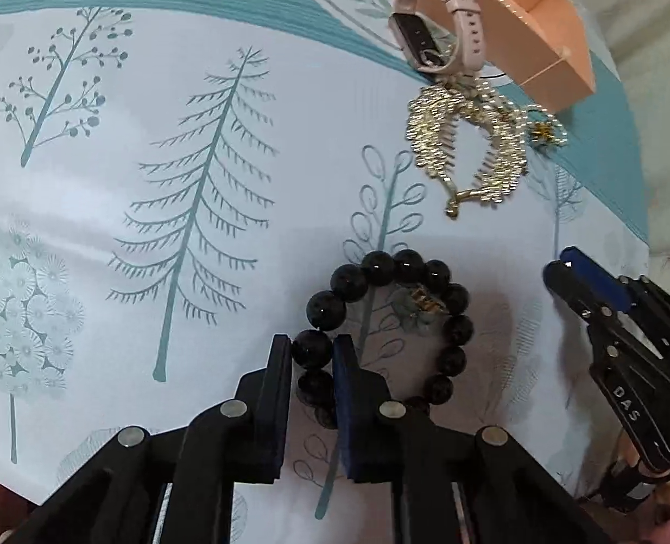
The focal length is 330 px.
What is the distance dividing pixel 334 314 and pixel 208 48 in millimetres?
143

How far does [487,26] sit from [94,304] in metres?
0.27

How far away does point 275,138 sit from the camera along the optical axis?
0.14 metres

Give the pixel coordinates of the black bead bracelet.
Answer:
(394, 328)

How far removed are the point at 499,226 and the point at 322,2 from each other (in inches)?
6.58

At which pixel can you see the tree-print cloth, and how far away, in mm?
(144, 165), 123 mm

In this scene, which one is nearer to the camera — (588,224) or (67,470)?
(67,470)

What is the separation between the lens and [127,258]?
0.397 ft

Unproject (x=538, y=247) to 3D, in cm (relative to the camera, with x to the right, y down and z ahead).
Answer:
(13.0, -1.4, 18.5)

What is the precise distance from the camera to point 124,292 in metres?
0.12

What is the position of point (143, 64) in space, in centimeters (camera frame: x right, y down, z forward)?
(-9.3, -10.3, 12.2)

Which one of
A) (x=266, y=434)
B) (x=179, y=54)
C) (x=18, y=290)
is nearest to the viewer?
(x=266, y=434)

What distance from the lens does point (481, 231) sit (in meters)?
0.17

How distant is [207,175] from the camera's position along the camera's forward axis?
0.13m

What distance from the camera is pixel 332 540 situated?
14.3cm

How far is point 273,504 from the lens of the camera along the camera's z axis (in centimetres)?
13.5

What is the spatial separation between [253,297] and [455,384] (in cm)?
11.3

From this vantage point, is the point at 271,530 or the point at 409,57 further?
the point at 409,57

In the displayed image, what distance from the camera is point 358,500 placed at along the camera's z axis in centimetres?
14.7
